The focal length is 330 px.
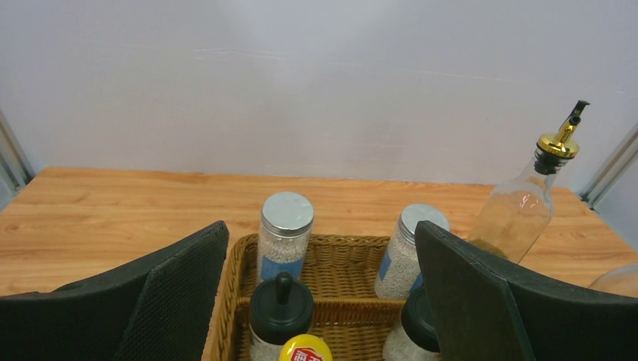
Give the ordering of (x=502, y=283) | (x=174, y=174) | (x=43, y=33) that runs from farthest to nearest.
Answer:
(x=174, y=174), (x=43, y=33), (x=502, y=283)

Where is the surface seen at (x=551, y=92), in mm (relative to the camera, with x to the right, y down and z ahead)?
(426, -171, 603)

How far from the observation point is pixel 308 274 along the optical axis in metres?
0.474

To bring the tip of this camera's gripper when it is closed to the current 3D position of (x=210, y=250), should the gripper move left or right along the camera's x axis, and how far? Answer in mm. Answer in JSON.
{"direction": "left", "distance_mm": 43}

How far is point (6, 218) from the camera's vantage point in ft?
1.604

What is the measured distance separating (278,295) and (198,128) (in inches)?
15.18

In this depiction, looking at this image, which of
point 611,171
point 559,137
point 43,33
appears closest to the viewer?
point 559,137

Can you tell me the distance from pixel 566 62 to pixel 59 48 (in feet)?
2.711

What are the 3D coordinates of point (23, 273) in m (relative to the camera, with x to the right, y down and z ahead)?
(-0.398, 0.118, 0.424)

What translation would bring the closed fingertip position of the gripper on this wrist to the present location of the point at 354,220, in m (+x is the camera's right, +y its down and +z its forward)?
(0.054, 0.048, 0.434)

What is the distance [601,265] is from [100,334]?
0.750 meters

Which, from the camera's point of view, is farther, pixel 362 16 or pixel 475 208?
pixel 475 208

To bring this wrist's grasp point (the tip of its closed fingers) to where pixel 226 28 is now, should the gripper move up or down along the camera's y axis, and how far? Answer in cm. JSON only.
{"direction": "up", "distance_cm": 25.1}

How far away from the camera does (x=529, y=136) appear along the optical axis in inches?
25.97

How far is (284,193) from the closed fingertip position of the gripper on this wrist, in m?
0.226

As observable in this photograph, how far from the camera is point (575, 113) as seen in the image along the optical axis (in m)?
0.298

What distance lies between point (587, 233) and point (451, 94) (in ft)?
1.305

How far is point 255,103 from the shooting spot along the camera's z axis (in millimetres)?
557

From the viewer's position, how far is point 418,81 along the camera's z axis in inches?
22.17

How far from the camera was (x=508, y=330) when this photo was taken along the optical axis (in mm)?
77

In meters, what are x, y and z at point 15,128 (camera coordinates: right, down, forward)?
(-0.521, -0.094, 0.541)

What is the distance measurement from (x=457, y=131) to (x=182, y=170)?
1.774ft

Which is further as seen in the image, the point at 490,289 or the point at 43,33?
the point at 43,33

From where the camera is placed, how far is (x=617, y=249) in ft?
2.006

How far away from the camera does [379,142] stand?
63.1cm

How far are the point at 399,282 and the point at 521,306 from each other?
35.3cm
